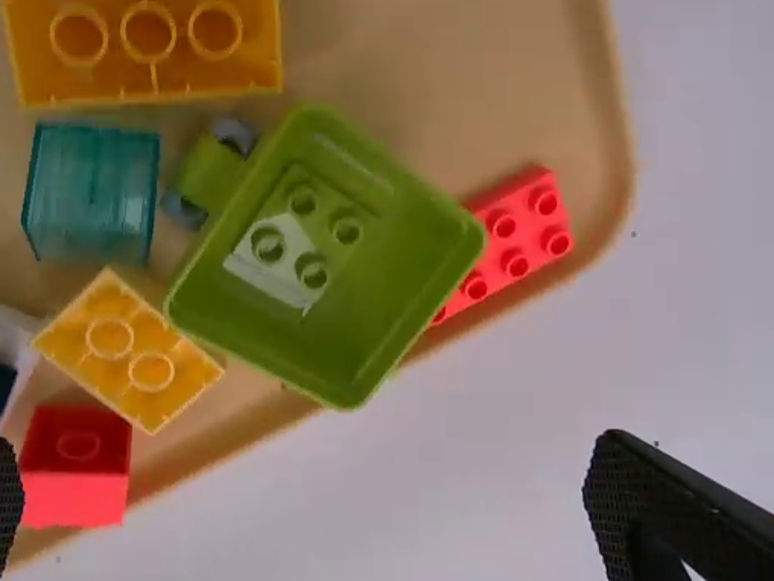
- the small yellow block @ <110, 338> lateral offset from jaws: 5.6 cm left
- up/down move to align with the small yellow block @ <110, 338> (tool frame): 2.5 cm down
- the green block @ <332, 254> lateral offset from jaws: 0.7 cm right
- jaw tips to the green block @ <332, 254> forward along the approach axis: 7.4 cm
